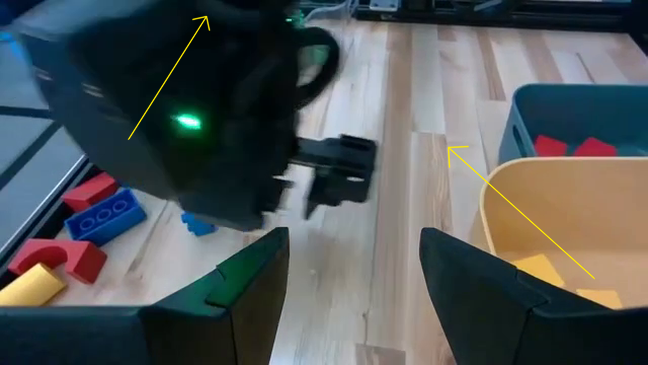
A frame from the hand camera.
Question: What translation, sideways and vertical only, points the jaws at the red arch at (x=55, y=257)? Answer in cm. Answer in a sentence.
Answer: You'd go 26.4cm left and 11.1cm down.

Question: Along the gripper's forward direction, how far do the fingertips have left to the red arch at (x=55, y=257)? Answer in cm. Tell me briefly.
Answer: The red arch at (x=55, y=257): 16.5cm.

